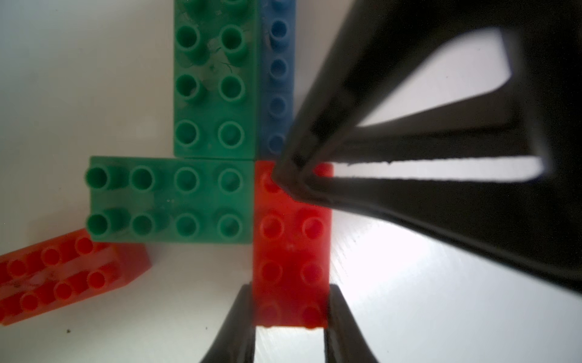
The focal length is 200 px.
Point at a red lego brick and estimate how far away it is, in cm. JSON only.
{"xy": [67, 269], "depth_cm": 9.9}
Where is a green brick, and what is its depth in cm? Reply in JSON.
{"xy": [156, 199], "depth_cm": 8.3}
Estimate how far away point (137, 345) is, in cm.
12.0
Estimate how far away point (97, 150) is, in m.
0.11
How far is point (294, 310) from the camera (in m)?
0.08
